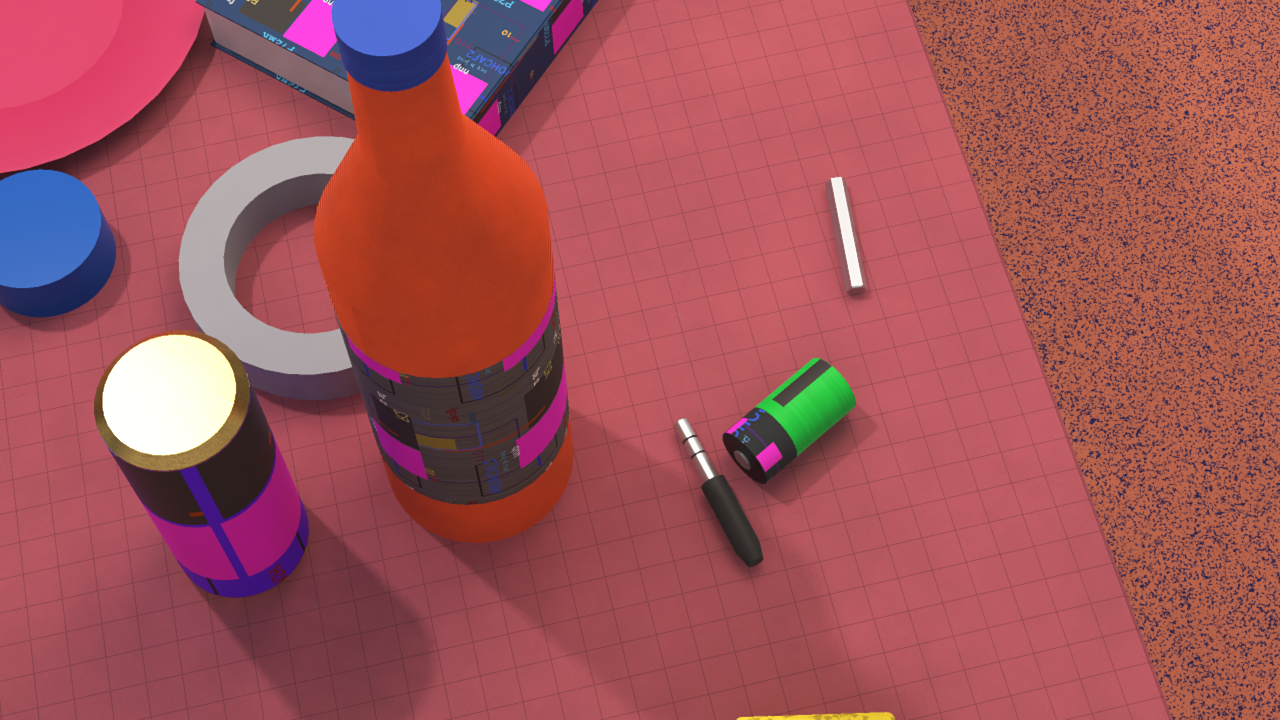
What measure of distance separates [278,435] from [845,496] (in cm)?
23.2

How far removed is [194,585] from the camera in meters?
0.80

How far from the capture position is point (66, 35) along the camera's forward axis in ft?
2.99

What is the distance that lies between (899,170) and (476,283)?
302 millimetres

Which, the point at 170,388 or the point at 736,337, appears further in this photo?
the point at 736,337

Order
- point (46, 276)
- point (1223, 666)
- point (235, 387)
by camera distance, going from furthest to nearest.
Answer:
point (1223, 666) > point (46, 276) > point (235, 387)

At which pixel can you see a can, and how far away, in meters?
[203, 461], 0.679 meters

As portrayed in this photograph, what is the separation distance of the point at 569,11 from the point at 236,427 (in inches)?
11.62

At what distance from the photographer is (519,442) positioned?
2.405 feet

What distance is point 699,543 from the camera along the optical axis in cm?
80.1

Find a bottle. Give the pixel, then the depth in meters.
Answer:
(443, 287), 0.627 meters

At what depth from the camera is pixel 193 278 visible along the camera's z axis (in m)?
0.83

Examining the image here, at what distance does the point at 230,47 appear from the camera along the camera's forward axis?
35.71 inches

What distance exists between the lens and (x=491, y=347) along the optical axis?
659 mm

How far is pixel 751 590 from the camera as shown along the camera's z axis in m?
0.79

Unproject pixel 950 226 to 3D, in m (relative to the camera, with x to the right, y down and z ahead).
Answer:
(0.133, -0.057, 0.864)

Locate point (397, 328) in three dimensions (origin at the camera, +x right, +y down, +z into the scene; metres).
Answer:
(-0.077, -0.010, 0.639)

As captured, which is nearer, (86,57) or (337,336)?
(337,336)

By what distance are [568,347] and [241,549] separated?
0.550 ft
